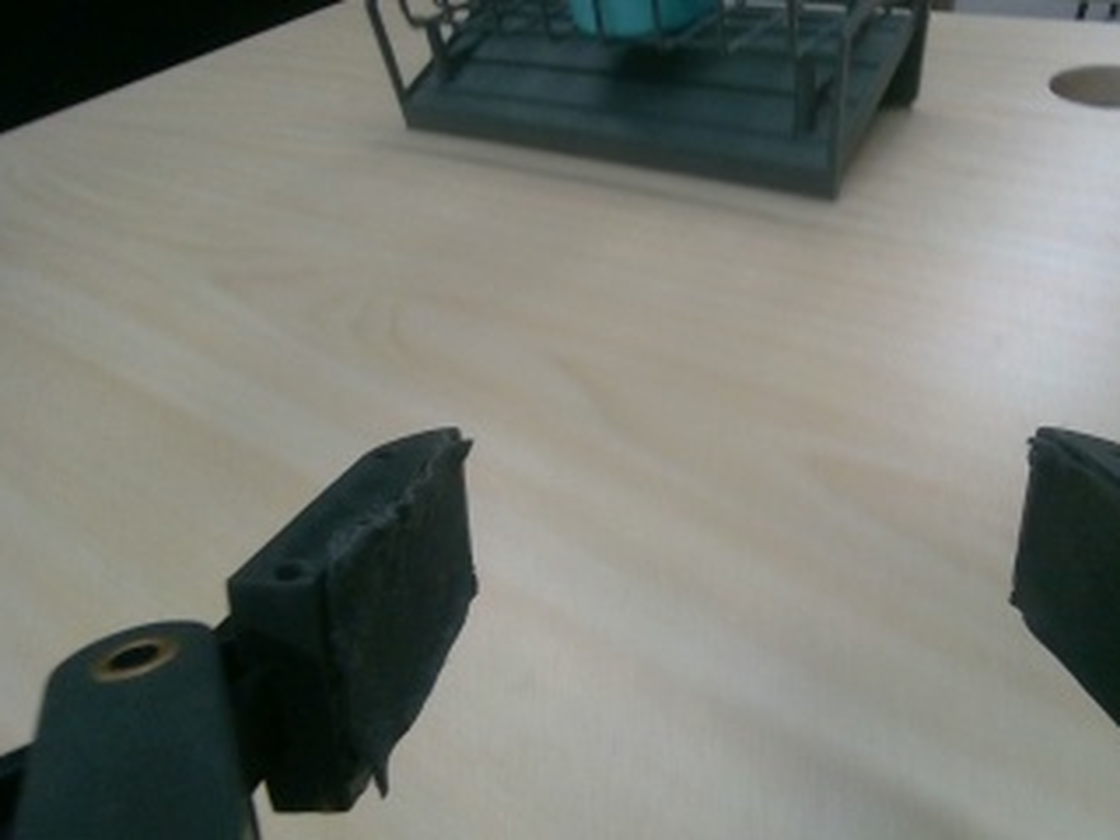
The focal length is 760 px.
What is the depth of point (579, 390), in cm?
23.1
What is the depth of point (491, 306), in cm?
26.7
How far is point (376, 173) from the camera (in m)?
0.355
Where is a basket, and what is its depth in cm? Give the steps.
Pixel: (652, 106)
Edge pixels: (397, 99), (915, 99)
Size in the image = 915 - 397 = 518 px
Real size: about 25.0 cm
Depth = focal length * real size / size in the image = 760 * 25.0 / 518 = 36.7 cm
